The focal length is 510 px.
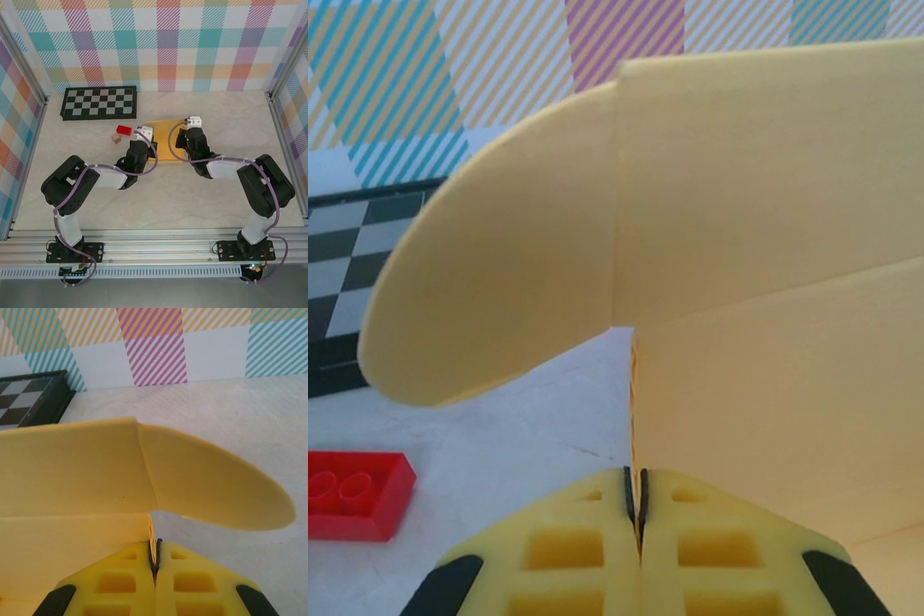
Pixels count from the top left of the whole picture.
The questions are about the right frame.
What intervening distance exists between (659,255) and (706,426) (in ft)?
0.17

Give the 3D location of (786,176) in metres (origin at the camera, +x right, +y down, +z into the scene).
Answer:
(0.023, -0.018, 0.068)

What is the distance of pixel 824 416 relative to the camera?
119 millimetres

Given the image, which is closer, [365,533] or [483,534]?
[483,534]

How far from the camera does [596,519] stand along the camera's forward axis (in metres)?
0.07

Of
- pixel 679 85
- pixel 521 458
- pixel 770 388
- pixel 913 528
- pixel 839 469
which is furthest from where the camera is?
pixel 521 458

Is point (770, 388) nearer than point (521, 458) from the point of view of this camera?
Yes

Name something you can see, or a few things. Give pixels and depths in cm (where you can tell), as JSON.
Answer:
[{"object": "paper box", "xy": [811, 255]}, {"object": "red block", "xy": [324, 492], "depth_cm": 21.5}]

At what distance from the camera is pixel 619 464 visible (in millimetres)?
239

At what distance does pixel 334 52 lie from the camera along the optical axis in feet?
1.13

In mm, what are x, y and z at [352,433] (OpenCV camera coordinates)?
(-137, 65, 266)

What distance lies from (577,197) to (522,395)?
0.23m

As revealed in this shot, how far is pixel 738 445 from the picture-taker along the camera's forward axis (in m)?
0.12

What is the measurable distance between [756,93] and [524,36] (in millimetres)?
354

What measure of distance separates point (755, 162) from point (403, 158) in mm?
388

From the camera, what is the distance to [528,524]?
70 mm

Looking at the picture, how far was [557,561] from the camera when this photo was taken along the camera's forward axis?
0.237 feet

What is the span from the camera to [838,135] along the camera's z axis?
6.6 centimetres
